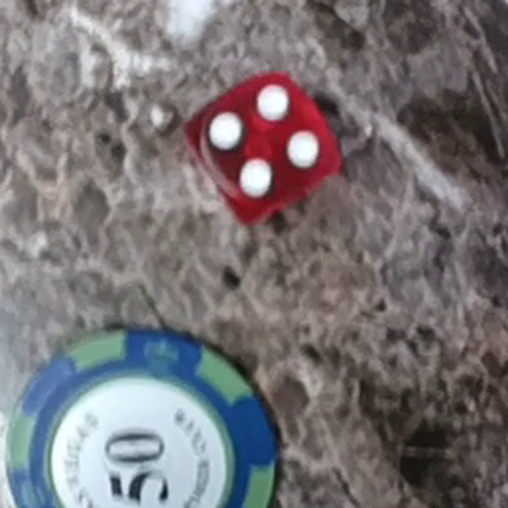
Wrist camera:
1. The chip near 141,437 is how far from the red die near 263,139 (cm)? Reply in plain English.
A string stretched from the red die near 263,139 to the chip near 141,437 would measure 4.6 cm.
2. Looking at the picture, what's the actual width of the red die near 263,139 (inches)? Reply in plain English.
The real width of the red die near 263,139 is roughly 0.6 in.
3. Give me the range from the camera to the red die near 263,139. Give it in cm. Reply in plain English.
The distance between the lens and the red die near 263,139 is 8.2 cm.
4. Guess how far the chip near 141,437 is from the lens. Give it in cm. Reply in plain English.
The chip near 141,437 sits 10.1 cm from the camera.
